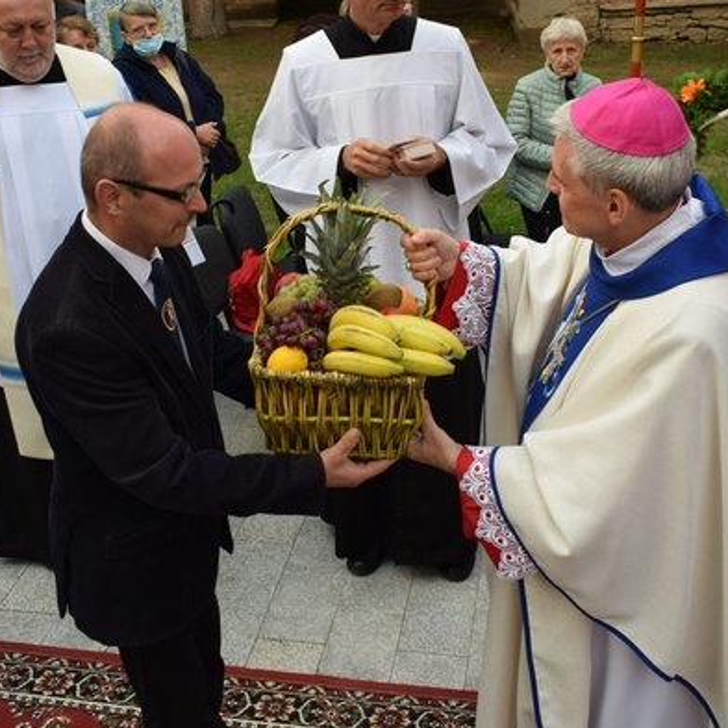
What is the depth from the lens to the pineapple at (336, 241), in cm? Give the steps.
Edge pixels: (339, 193), (339, 306)
Real size parallel to the image plane ≈ 28.9 cm
Apparent size = 306 - 193 = 113 px
Focal length ≈ 1030 px
Depth = focal length · real size / apparent size = 1030 · 28.9 / 113 = 263.4 cm
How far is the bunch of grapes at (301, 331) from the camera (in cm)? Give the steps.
Edge pixels: (258, 331), (328, 331)
Real size parallel to the image plane ≈ 16.6 cm
Apparent size = 328 - 258 = 70 px
Depth = focal length · real size / apparent size = 1030 · 16.6 / 70 = 244.3 cm
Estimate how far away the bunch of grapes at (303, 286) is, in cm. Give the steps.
Edge pixels: (274, 296), (324, 291)
Real size parallel to the image plane ≈ 12.8 cm
Apparent size = √((324 - 274)² + (296 - 291)²) = 50 px
Depth = focal length · real size / apparent size = 1030 · 12.8 / 50 = 263.7 cm
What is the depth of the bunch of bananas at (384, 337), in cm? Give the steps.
Edge pixels: (328, 331), (465, 354)
Real size parallel to the image plane ≈ 31.7 cm
Apparent size = √((465 - 328)² + (354 - 331)²) = 139 px
Depth = focal length · real size / apparent size = 1030 · 31.7 / 139 = 234.9 cm
